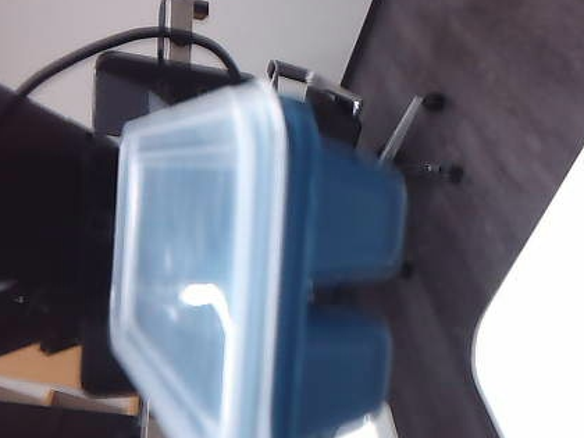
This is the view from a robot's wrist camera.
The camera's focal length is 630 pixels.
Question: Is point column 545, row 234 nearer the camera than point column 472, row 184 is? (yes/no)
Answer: Yes.

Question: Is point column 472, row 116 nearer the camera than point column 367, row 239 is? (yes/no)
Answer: No.

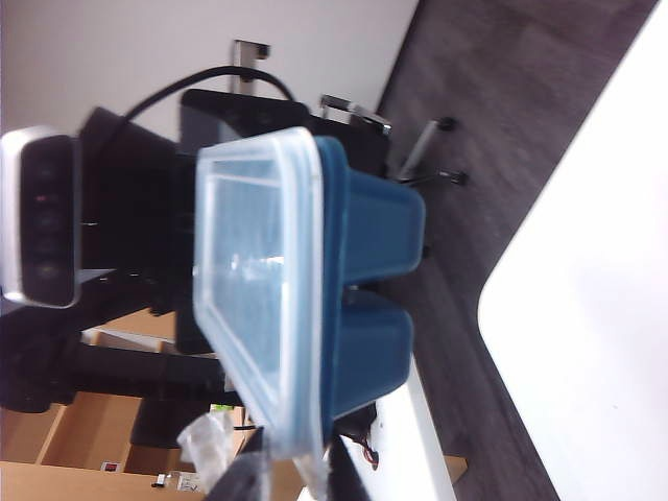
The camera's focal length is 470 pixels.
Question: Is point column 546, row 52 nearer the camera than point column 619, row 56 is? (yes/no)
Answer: No.

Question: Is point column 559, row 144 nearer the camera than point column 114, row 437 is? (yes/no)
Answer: Yes.

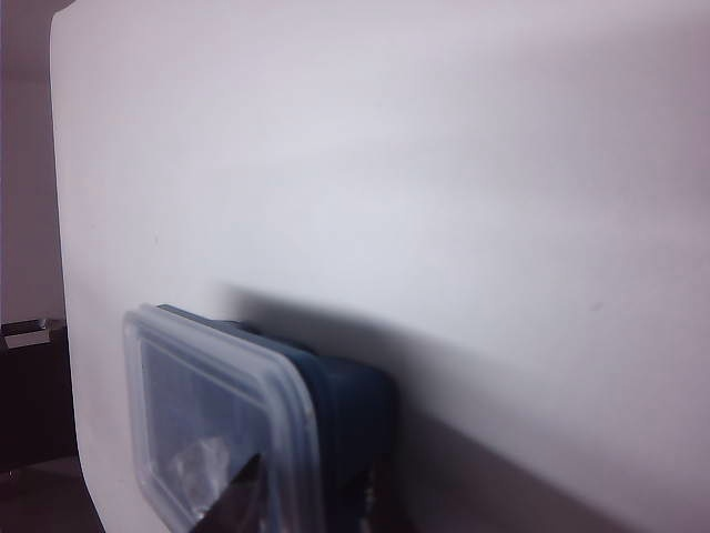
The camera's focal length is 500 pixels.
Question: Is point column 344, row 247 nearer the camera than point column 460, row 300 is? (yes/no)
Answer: No.

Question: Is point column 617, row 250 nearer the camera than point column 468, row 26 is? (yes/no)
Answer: Yes.

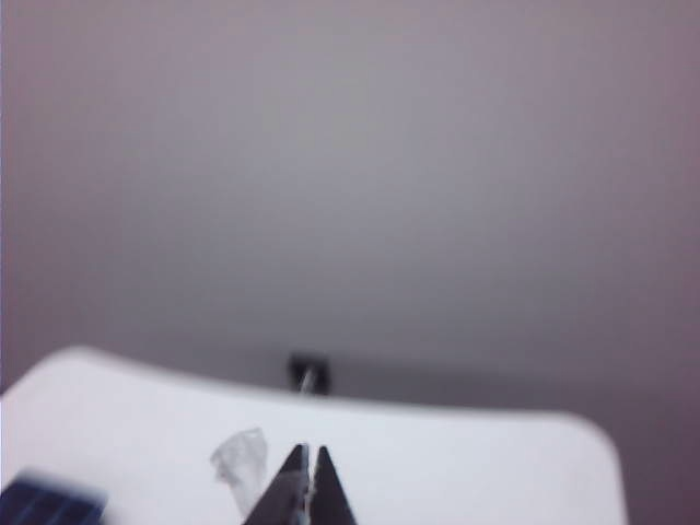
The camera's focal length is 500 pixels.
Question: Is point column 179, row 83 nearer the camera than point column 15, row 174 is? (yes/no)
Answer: Yes.

